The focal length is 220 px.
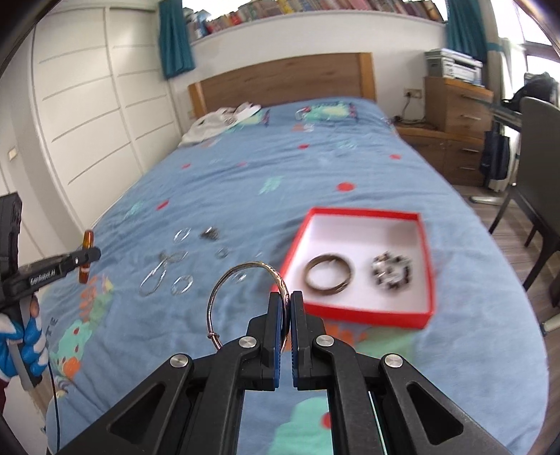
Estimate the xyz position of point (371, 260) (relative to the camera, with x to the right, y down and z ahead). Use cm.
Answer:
(14.4, 5.1, 32.6)

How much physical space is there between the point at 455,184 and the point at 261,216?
67.91 inches

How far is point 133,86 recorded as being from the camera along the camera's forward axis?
4.028 ft

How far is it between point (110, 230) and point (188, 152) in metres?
0.761

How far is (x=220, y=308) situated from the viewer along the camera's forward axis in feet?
0.994

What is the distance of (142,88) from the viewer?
1.339m

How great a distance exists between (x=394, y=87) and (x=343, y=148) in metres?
1.260

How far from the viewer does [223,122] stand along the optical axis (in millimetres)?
1370

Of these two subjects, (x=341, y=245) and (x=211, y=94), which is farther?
(x=211, y=94)

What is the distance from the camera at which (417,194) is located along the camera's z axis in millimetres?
444

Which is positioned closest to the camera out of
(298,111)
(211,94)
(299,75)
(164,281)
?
(164,281)

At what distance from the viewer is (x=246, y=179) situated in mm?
658

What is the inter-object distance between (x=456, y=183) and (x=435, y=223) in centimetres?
153.3

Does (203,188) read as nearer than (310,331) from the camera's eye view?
No

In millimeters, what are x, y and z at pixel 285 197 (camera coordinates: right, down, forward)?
(14, -72, 528)

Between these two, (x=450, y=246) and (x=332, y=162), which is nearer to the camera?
(x=450, y=246)

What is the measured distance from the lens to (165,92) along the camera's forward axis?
164.2 cm

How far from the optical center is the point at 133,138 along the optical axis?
1336 mm

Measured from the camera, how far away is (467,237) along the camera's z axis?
30.9 centimetres

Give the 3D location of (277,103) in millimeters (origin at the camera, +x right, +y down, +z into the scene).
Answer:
(-25, -1018, 1613)

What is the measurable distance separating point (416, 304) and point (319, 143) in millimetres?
748

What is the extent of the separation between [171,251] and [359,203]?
420 millimetres

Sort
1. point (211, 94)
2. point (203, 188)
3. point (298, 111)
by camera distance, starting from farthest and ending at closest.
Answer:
point (211, 94) → point (298, 111) → point (203, 188)
